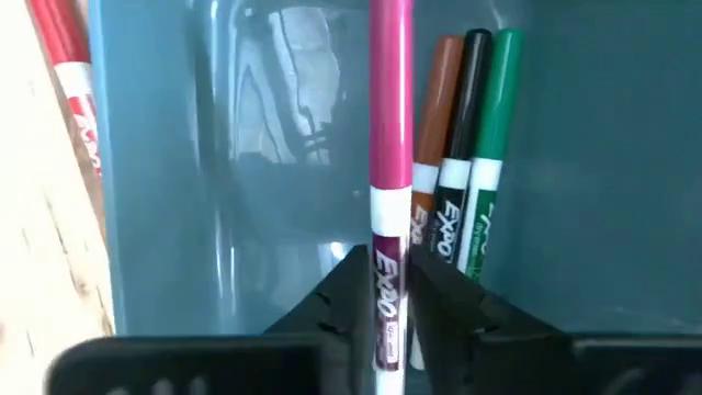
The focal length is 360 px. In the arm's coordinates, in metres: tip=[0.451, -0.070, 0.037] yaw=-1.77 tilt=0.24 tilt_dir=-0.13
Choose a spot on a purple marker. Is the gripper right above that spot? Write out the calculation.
Purple marker: at (386, 182)
Spot straight below the gripper: (391, 257)
Offset right in the image ≈ -0.004 m
Offset up in the image ≈ 0.024 m
Image right, in the arm's axes = (cos(yaw), sin(yaw)) = (cos(-1.77), sin(-1.77)) = (-0.198, -0.980)
Image up, in the arm's axes = (-sin(yaw), cos(yaw)) = (0.980, -0.198)
Move = offset right × image right + offset up × image up = -0.004 × (-0.198, -0.980) + 0.024 × (0.980, -0.198) = (0.024, -0.001) m
Target = tip + move = (0.451, -0.070) + (0.024, -0.001) = (0.475, -0.071) m
Distance to move = √(0.024² + (-0.001)²) = 0.024 m
Lined up (within 0.02 m)? 0.024 ≥ 0.02, so no
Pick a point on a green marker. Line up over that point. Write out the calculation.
Green marker: at (500, 91)
Spot straight below the gripper: (391, 257)
Offset right in the image ≈ 0.040 m
Offset up in the image ≈ 0.054 m
Image right, in the arm's axes = (cos(yaw), sin(yaw)) = (cos(-1.77), sin(-1.77)) = (-0.198, -0.980)
Image up, in the arm's axes = (-sin(yaw), cos(yaw)) = (0.980, -0.198)
Move = offset right × image right + offset up × image up = 0.040 × (-0.198, -0.980) + 0.054 × (0.980, -0.198) = (0.045, -0.050) m
Target = tip + move = (0.451, -0.070) + (0.045, -0.050) = (0.496, -0.120) m
Distance to move = √(0.045² + (-0.050)²) = 0.067 m
Lined up to begin with (within 0.02 m)? 0.067 ≥ 0.02, so no
